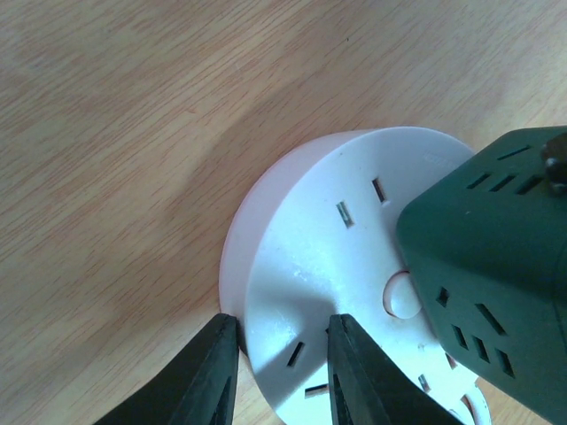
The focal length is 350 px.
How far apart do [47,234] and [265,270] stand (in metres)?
0.059

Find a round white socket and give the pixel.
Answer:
(328,266)

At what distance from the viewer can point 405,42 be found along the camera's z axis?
0.128 meters

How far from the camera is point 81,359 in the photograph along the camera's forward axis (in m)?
0.099

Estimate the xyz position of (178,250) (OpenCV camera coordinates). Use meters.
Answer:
(-0.031, 0.012, 0.106)

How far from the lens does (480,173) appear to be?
86mm

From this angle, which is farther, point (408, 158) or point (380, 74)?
point (380, 74)

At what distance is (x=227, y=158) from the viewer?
4.25 inches

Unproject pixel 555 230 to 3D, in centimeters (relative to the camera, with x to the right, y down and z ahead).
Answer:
(4.8, 0.4, 6.0)

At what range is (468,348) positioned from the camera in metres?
0.091

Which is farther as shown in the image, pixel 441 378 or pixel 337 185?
pixel 441 378

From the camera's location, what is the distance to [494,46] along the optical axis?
0.477ft

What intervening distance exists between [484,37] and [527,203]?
108 millimetres

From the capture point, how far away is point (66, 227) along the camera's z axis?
93mm

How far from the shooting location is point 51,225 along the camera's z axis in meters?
0.092

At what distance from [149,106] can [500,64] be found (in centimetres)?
14.5

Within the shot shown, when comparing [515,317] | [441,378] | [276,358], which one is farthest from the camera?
[441,378]

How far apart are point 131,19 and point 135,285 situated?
0.245 ft
